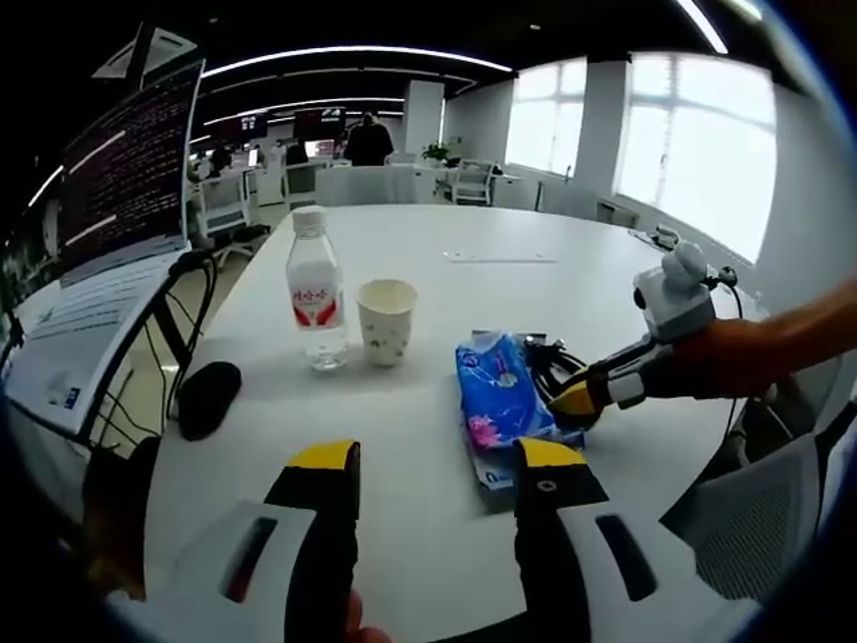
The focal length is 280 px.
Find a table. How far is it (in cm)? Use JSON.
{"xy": [536, 275], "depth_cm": 57.6}
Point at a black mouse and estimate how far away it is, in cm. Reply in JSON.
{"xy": [208, 399], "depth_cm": 21.2}
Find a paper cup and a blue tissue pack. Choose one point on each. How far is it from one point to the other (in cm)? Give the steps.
Paper cup: pixel (386, 322), depth: about 27.0 cm
Blue tissue pack: pixel (493, 402), depth: about 24.8 cm
Difference in the image plane: about 12.4 cm
Depth difference = 27.0 - 24.8 = 2.2 cm
Distance = sqrt(difference in the image plane^2 + depth difference^2) = sqrt(12.4^2 + 2.2^2) = 12.6 cm
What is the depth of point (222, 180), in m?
1.824
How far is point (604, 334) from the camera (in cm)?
40.8
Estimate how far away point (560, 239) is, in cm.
85.8
